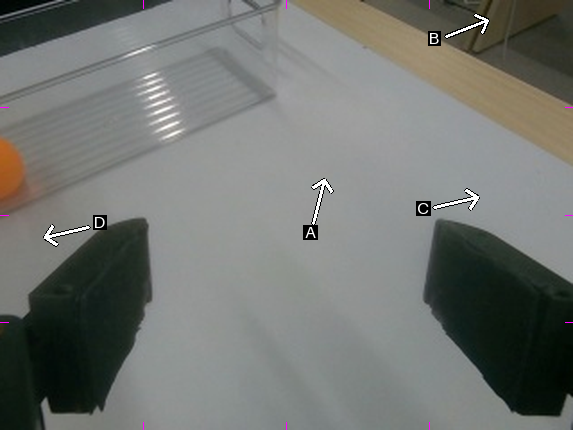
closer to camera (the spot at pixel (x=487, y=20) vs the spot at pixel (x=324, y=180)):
spot at pixel (x=324, y=180)
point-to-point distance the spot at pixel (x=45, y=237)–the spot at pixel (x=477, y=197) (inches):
11
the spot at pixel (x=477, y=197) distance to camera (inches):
10
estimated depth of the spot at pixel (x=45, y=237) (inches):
9
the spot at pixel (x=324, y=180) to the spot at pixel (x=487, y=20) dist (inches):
63
